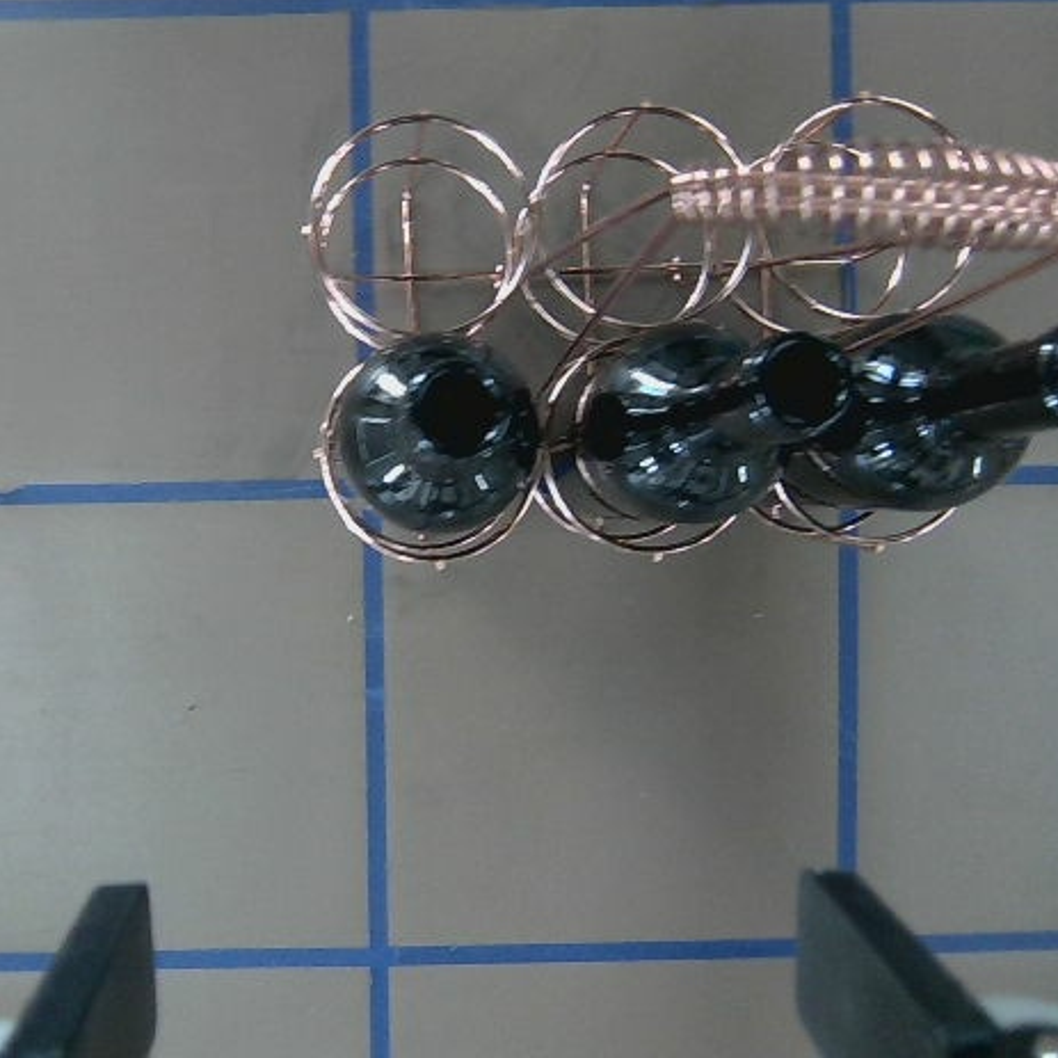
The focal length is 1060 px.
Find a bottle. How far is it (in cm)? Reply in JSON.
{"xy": [949, 405], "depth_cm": 33.2}
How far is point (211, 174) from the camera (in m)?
0.52
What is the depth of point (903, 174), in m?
0.20
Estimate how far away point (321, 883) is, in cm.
53.6
